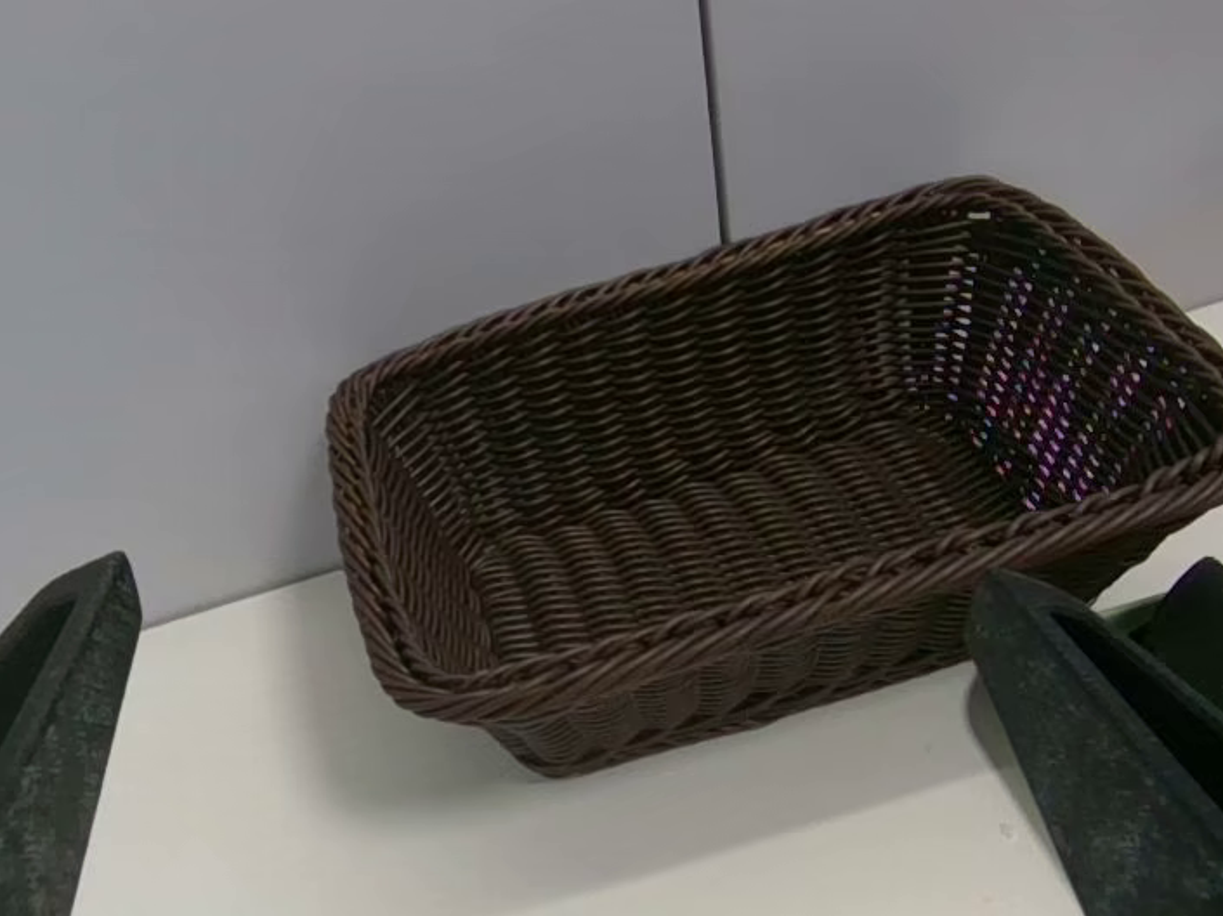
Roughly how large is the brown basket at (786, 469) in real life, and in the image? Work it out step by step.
True size ≈ 29.8 cm
Edges: (353, 605), (1210, 334)
Size in pixels = sqrt((1210 - 353)^2 + (605 - 334)^2) = 899 px
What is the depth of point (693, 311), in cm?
46.8
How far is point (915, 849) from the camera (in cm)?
38.2
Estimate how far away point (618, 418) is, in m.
0.49
